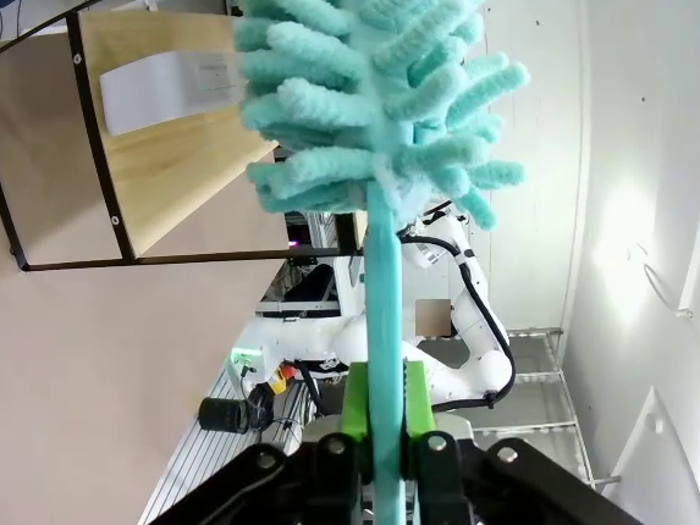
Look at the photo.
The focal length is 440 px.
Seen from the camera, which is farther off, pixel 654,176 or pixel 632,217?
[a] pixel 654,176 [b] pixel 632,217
[b] pixel 632,217
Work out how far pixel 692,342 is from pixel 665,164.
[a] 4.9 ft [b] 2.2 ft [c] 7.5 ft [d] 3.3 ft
[d] 3.3 ft
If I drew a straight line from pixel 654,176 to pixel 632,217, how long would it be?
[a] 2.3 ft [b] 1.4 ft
[b] 1.4 ft
